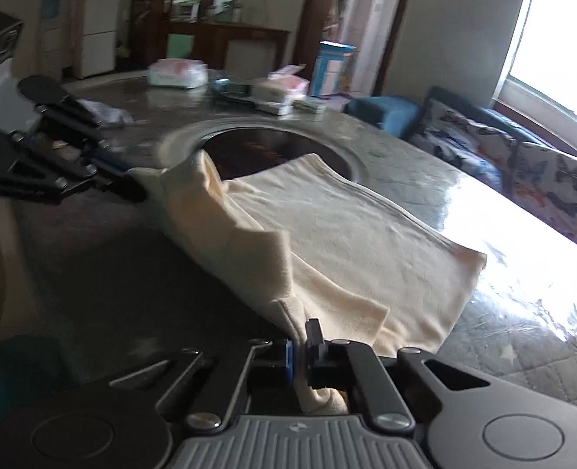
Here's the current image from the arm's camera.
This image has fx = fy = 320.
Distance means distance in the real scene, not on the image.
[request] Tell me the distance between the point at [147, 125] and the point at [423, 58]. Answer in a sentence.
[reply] The real-world distance between the point at [147, 125] and the point at [423, 58] is approximately 2084 mm.
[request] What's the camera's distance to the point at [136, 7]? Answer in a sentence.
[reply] From where the picture was taken, the point at [136, 7] is about 3303 mm away.
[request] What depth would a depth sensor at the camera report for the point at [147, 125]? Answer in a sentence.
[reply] The point at [147, 125] sits 497 mm from the camera.
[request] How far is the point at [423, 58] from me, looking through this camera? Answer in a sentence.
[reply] Along the camera's viewing axis, the point at [423, 58] is 1864 mm out.
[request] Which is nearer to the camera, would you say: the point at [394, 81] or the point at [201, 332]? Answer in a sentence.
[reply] For the point at [394, 81] versus the point at [201, 332], closer to the camera is the point at [201, 332].
